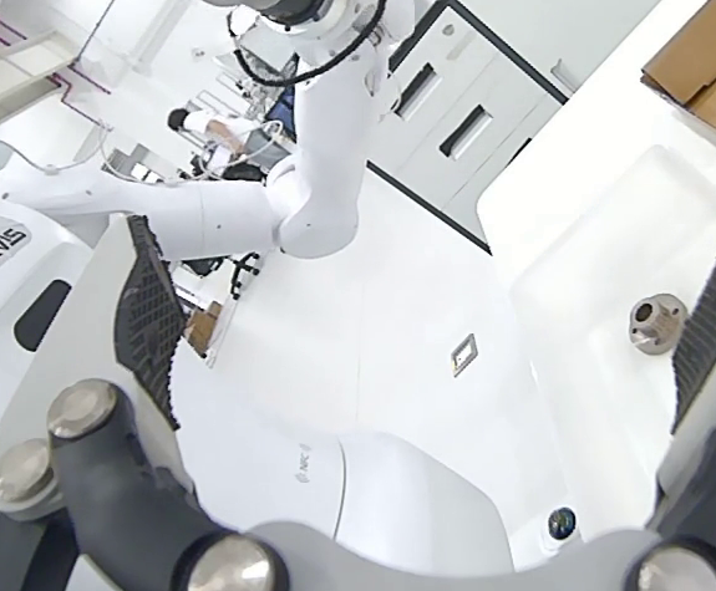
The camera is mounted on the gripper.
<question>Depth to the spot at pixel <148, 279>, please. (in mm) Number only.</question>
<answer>113</answer>
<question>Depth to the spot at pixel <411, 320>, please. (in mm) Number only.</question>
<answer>2691</answer>
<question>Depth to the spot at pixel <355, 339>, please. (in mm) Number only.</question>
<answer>3138</answer>
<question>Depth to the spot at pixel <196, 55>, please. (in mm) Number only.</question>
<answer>5717</answer>
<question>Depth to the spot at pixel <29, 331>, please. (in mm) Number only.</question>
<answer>431</answer>
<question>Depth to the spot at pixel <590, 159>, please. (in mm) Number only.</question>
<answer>735</answer>
